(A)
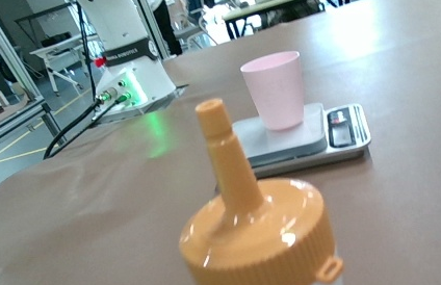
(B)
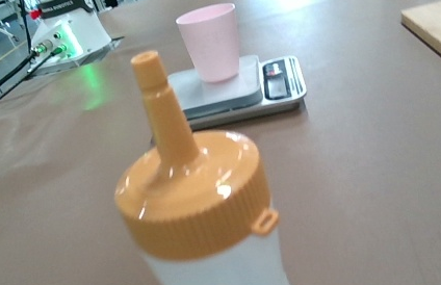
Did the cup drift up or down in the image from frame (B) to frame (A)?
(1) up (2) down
(2) down
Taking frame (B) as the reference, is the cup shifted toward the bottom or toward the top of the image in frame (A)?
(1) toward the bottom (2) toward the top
(1) toward the bottom
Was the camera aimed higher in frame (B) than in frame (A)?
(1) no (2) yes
(1) no
